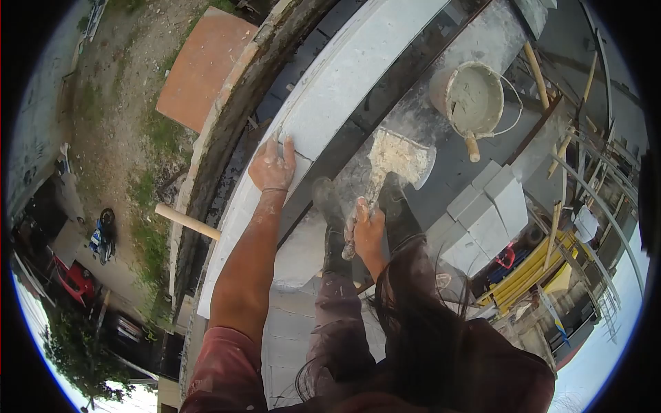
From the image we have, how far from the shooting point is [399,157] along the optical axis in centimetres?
36.1

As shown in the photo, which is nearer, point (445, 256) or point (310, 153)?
point (310, 153)

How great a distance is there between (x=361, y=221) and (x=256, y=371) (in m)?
0.326

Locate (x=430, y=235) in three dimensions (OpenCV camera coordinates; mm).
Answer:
(569, 186, 1136)

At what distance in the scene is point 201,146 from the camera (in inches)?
60.83

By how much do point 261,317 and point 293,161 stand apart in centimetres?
31.1

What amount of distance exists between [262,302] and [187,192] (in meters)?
2.075

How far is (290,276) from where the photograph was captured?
1.233m

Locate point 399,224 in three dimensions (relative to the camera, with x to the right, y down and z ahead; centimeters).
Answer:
(22.4, 6.8, 68.7)

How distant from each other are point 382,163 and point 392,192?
409 millimetres

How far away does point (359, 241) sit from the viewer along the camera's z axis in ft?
1.423

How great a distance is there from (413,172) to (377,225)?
134 millimetres

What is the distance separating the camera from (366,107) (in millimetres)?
2469

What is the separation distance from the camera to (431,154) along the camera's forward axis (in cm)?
32.6

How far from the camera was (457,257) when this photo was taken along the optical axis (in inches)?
41.51

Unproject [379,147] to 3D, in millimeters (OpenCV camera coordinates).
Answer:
(88, -105, 377)

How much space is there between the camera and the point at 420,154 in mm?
334

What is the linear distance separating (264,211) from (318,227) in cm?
63.5

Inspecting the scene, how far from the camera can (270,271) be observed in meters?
0.341
